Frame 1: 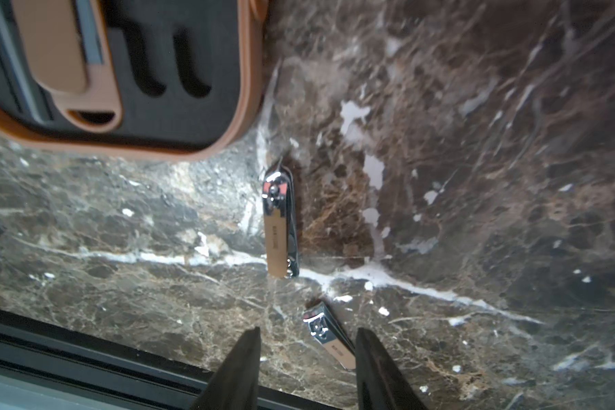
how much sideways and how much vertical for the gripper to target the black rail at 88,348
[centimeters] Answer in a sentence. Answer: Aiming the tool tip at the black rail at 88,348 without moving forward requires 15.0cm left and 6.0cm down.
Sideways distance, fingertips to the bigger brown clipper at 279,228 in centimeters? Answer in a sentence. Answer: To line the gripper up with the bigger brown clipper at 279,228, it needs to move 1.3cm left.
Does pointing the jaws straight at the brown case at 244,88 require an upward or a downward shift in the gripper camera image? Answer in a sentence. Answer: In the gripper's camera frame, the direction toward the brown case at 244,88 is up.
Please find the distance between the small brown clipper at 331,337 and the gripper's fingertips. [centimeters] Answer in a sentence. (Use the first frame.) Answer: Distance from the claw tips to the small brown clipper at 331,337 is estimated at 4.0cm.
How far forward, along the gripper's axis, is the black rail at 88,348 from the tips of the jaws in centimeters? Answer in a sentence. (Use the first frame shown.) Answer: Measured along the approach axis, the fingertips are short of the black rail at 88,348 by 3.7cm.
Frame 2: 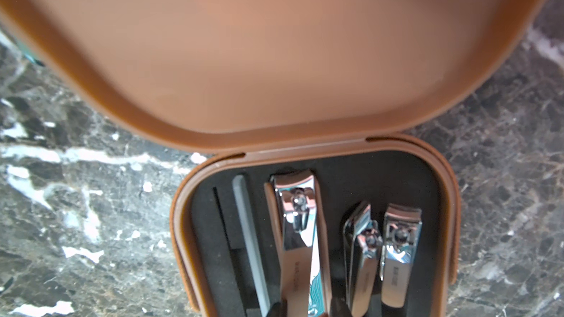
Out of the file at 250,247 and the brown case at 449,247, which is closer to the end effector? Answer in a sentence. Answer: The jaws are nearer to one of the file at 250,247 and the brown case at 449,247, namely the file.
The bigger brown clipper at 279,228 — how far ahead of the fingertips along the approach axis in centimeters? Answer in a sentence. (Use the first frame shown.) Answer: Along the tool axis, the bigger brown clipper at 279,228 sits beyond the tool tip by 2.9cm.
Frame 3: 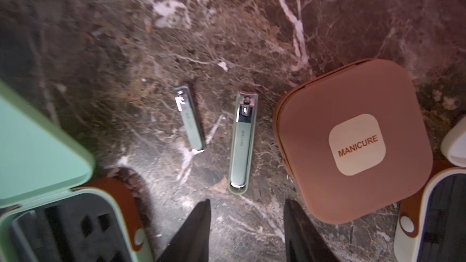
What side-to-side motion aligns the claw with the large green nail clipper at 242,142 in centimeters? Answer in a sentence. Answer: I need to move sideways to line up with the large green nail clipper at 242,142, and the move is 0.3cm left.
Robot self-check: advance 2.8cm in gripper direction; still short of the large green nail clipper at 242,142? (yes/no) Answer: yes
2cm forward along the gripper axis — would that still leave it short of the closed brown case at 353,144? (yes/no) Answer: yes
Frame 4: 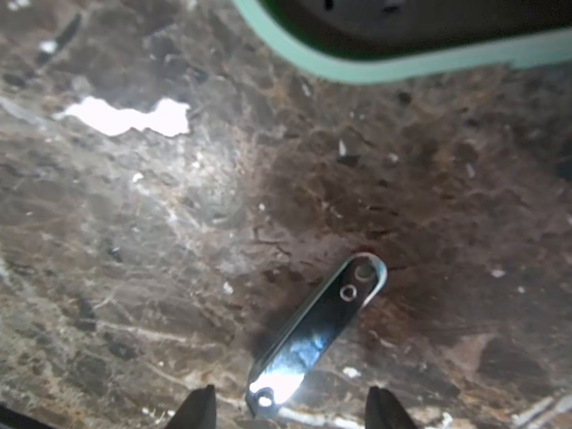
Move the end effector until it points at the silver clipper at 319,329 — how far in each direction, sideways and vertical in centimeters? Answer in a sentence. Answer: To point right at the silver clipper at 319,329, I need to shift 0.8cm right and 1.8cm up.
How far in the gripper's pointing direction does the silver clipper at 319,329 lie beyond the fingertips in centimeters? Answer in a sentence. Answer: For the fingertips to be even with the silver clipper at 319,329, the arm must advance 0.8cm.
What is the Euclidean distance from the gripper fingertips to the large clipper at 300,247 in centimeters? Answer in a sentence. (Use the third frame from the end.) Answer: The Euclidean distance from the gripper fingertips to the large clipper at 300,247 is 2.6cm.
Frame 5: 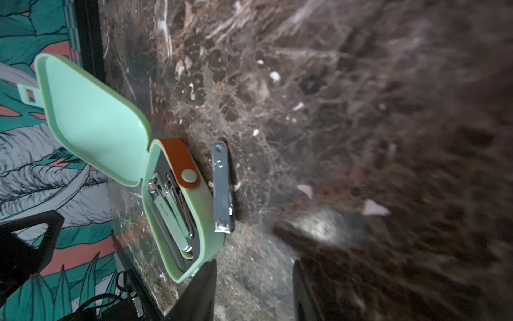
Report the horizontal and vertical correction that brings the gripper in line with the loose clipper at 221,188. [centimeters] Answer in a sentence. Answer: The horizontal and vertical correction to target the loose clipper at 221,188 is 2.3cm left and 1.8cm up.
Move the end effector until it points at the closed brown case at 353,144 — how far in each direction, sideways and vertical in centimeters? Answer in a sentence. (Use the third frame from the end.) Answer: The lateral and vertical move bringing the gripper in line with the closed brown case at 353,144 is 8.3cm right and 0.4cm up.
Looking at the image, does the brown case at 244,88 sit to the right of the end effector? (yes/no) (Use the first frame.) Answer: no
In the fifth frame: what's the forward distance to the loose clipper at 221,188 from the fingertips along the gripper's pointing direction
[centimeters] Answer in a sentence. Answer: The loose clipper at 221,188 lies ahead of the gripper tips, along the gripper axis, by 4.1cm.
